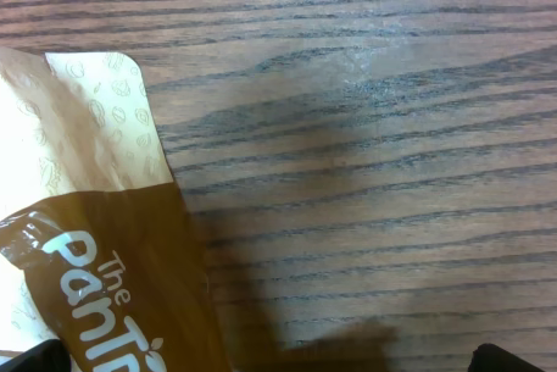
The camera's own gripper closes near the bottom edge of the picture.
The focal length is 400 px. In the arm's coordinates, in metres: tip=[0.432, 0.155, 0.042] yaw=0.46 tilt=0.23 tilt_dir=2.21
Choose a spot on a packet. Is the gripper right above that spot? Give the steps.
Packet: at (46, 251)
Going straight down, the gripper lands at: (286, 289)
Offset right in the picture ≈ -0.053 m
Offset up in the picture ≈ 0.028 m
Picture right, in the arm's axes = (cos(yaw), sin(yaw)) = (cos(0.46), sin(0.46)) = (0.896, 0.444)
Picture up, in the arm's axes = (-sin(yaw), cos(yaw)) = (-0.444, 0.896)
Move = offset right × picture right + offset up × picture up = -0.053 × (0.896, 0.444) + 0.028 × (-0.444, 0.896) = (-0.060, 0.002) m
Goal = tip + move = (0.432, 0.155) + (-0.060, 0.002) = (0.372, 0.157) m
Length of the move = √((-0.060)² + 0.002²) = 0.060 m
Lined up (within 0.02 m)? 0.060 ≥ 0.02, so no
